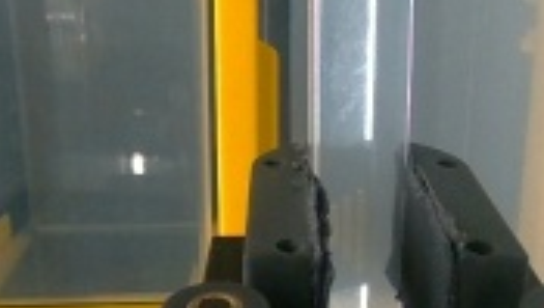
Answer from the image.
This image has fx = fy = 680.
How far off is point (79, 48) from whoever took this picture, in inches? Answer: Estimated at 8 inches.
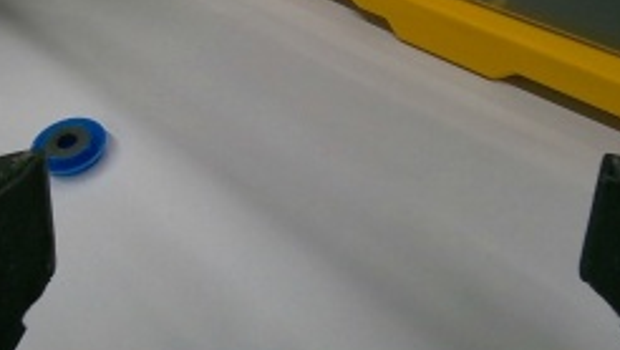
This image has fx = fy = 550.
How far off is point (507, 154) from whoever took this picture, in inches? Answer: Estimated at 9 inches.
